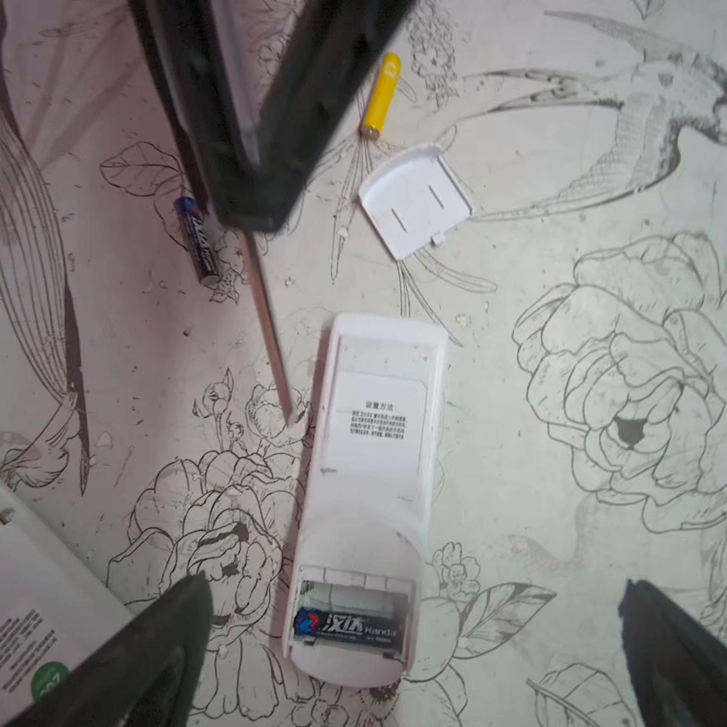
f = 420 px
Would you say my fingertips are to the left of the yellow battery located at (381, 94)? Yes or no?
no

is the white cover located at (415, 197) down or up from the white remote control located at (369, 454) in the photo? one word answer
up

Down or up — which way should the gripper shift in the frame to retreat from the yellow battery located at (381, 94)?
down

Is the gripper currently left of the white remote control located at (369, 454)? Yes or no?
no

